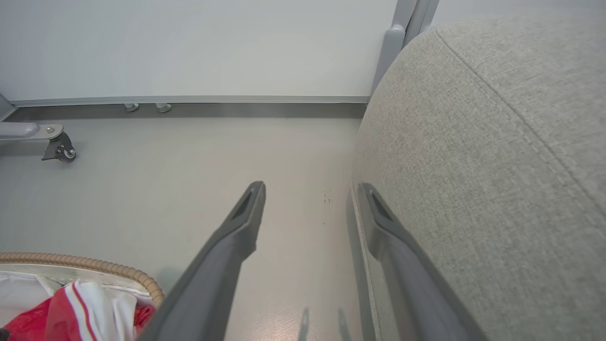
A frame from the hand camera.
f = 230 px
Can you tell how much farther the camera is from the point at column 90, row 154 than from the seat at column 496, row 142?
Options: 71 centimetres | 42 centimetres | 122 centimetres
42 centimetres
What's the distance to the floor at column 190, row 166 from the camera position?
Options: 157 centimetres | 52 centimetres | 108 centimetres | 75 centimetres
52 centimetres
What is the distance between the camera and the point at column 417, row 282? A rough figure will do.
6 centimetres.
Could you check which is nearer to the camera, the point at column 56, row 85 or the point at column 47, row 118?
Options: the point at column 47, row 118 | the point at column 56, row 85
the point at column 56, row 85
